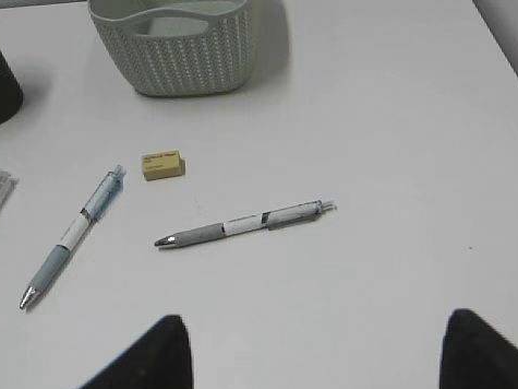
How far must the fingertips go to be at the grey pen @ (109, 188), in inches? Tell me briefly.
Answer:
The grey pen @ (109, 188) sits 15.0 inches from the gripper's fingertips.
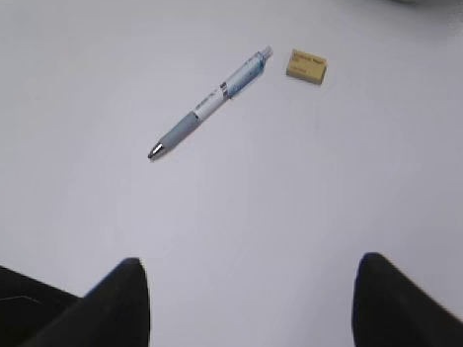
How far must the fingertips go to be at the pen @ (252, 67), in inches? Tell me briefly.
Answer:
The pen @ (252, 67) sits 13.1 inches from the gripper's fingertips.
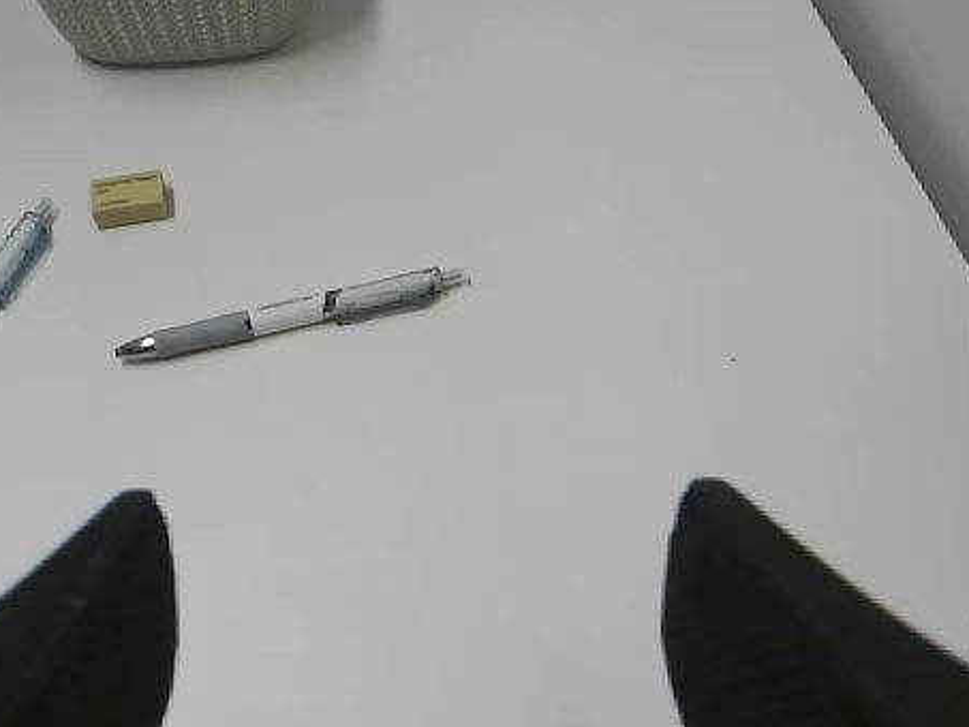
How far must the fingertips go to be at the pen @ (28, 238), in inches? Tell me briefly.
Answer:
The pen @ (28, 238) sits 15.0 inches from the gripper's fingertips.
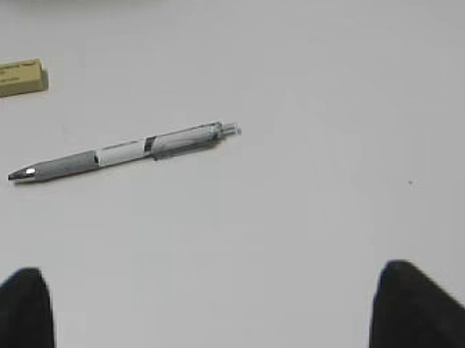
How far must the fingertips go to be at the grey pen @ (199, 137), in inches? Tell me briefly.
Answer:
The grey pen @ (199, 137) sits 12.4 inches from the gripper's fingertips.
